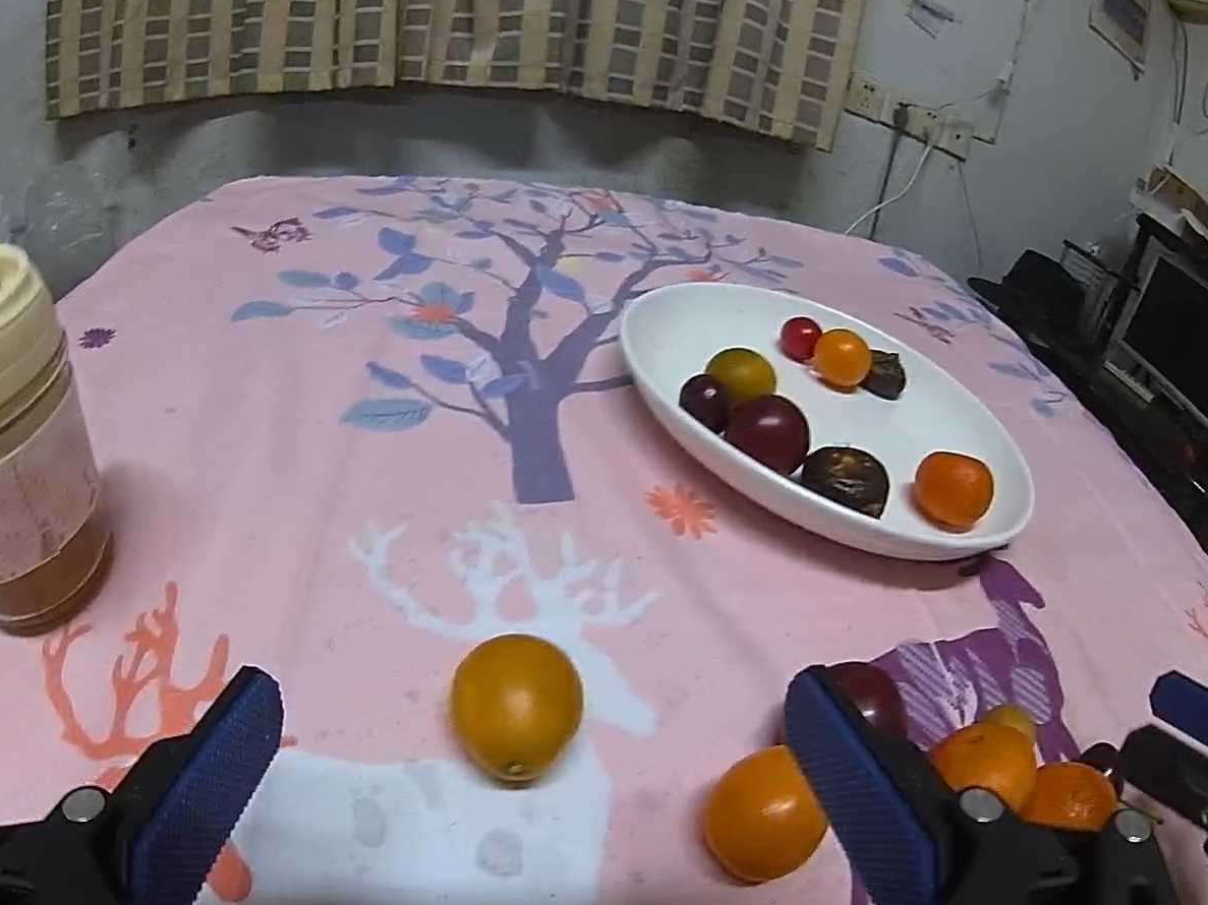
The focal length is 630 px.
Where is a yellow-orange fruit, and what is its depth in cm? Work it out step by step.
Pixel: (517, 707)
Opposite edges: (459, 663), (567, 746)
Apparent size = √((567 - 459)² + (746 - 663)²) = 136 px
True size ≈ 3.6 cm
Depth = focal length × true size / apparent size = 630 × 3.6 / 136 = 16.7 cm
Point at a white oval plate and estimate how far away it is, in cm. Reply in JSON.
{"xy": [988, 432], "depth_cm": 31.8}
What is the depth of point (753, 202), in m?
1.054
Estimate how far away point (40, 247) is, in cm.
75.3
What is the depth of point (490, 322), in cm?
36.7
